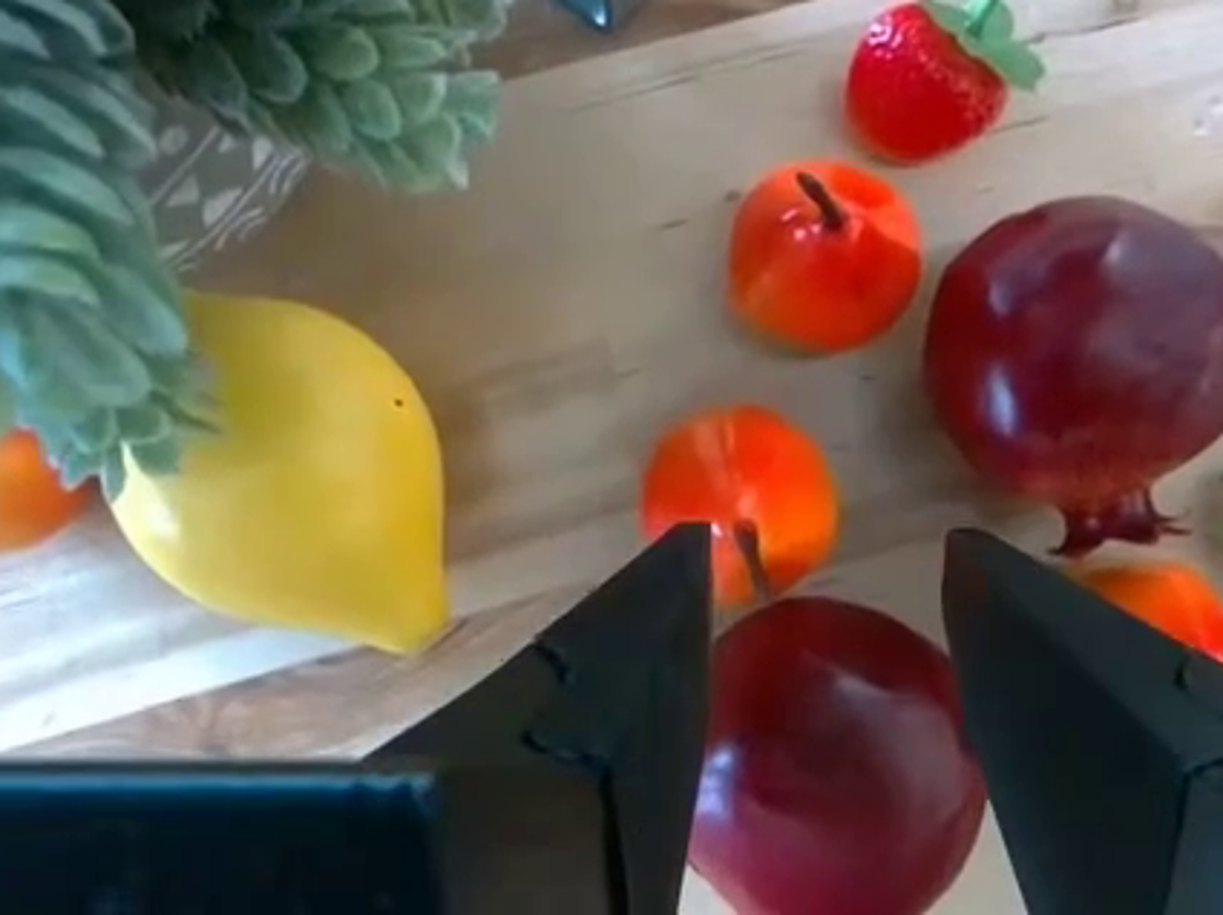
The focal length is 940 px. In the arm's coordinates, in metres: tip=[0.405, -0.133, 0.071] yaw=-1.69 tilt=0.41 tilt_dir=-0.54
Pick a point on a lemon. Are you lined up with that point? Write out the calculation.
Lemon: pixel (306, 467)
Going straight down, the gripper lands at: (766, 534)
Offset right in the image ≈ -0.067 m
Offset up in the image ≈ 0.011 m
Image right, in the arm's axes = (cos(yaw), sin(yaw)) = (cos(-1.69), sin(-1.69)) = (-0.119, -0.993)
Image up, in the arm's axes = (-sin(yaw), cos(yaw)) = (0.993, -0.119)
Move = offset right × image right + offset up × image up = -0.067 × (-0.119, -0.993) + 0.011 × (0.993, -0.119) = (0.019, 0.065) m
Goal = tip + move = (0.405, -0.133) + (0.019, 0.065) = (0.424, -0.068) m
Distance to move = √(0.019² + 0.065²) = 0.068 m
Lined up (within 0.02 m)? 0.068 ≥ 0.02, so no
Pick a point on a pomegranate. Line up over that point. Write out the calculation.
Pomegranate: pixel (1089, 338)
Going straight down, the gripper lands at: (766, 534)
Offset right in the image ≈ 0.042 m
Offset up in the image ≈ 0.029 m
Image right, in the arm's axes = (cos(yaw), sin(yaw)) = (cos(-1.69), sin(-1.69)) = (-0.119, -0.993)
Image up, in the arm's axes = (-sin(yaw), cos(yaw)) = (0.993, -0.119)
Move = offset right × image right + offset up × image up = 0.042 × (-0.119, -0.993) + 0.029 × (0.993, -0.119) = (0.024, -0.045) m
Goal = tip + move = (0.405, -0.133) + (0.024, -0.045) = (0.429, -0.178) m
Distance to move = √(0.024² + (-0.045)²) = 0.051 m
Lined up already (within 0.02 m)? 0.051 ≥ 0.02, so no
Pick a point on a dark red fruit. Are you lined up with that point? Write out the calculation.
Dark red fruit: pixel (838, 740)
Going straight down, the gripper lands at: (766, 534)
Offset right in the image ≈ 0.006 m
Offset up in the image ≈ -0.027 m
Image right, in the arm's axes = (cos(yaw), sin(yaw)) = (cos(-1.69), sin(-1.69)) = (-0.119, -0.993)
Image up, in the arm's axes = (-sin(yaw), cos(yaw)) = (0.993, -0.119)
Move = offset right × image right + offset up × image up = 0.006 × (-0.119, -0.993) + (-0.027) × (0.993, -0.119) = (-0.028, -0.003) m
Goal = tip + move = (0.405, -0.133) + (-0.028, -0.003) = (0.377, -0.136) m
Distance to move = √((-0.028)² + (-0.003)²) = 0.028 m
Lined up (within 0.02 m)? 0.028 ≥ 0.02, so no
